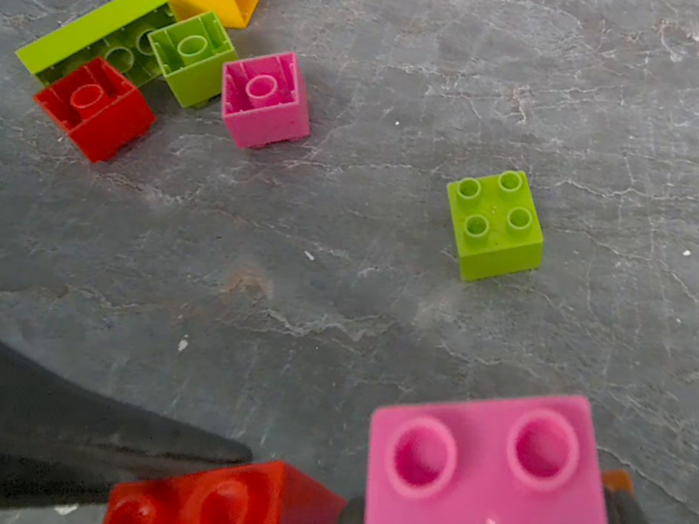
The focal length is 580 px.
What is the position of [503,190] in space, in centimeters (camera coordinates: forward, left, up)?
(21.1, -5.8, 2.5)

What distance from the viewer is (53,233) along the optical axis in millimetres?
274

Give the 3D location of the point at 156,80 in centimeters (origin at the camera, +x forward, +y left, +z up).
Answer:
(31.1, 9.2, 8.6)

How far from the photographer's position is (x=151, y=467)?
4.39 inches

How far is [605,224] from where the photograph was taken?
0.221 m

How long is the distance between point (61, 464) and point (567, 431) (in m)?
0.080

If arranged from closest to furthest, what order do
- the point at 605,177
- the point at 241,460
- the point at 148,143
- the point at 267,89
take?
the point at 241,460
the point at 605,177
the point at 267,89
the point at 148,143

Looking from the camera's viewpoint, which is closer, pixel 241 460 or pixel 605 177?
pixel 241 460

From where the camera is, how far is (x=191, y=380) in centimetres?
22.9

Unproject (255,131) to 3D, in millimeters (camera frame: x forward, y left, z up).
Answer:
(265, 38, 54)

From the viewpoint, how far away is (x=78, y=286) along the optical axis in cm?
25.9

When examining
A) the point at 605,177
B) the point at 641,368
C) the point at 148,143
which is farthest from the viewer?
the point at 148,143

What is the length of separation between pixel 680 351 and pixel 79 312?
0.737ft

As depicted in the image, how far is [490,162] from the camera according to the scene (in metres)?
0.247

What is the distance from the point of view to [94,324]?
0.816 ft

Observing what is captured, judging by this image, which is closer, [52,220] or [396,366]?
[396,366]

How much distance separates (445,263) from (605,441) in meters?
0.084

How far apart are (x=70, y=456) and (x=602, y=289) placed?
0.173m

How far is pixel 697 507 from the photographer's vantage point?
0.170 metres

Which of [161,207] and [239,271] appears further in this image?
[161,207]

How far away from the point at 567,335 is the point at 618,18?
0.171 meters

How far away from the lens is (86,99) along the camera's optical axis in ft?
0.932

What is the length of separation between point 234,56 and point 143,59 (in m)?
0.052
